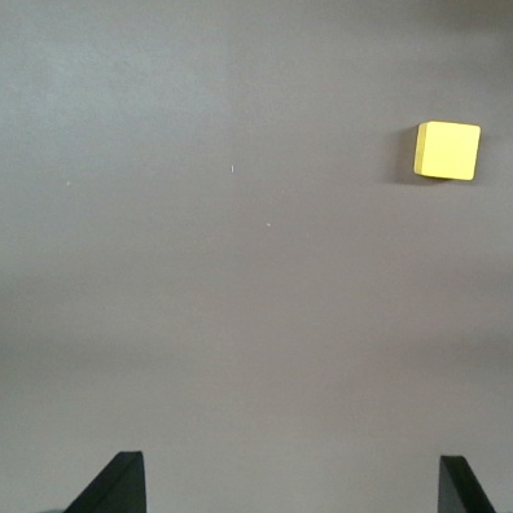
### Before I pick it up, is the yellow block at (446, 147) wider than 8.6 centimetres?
No.

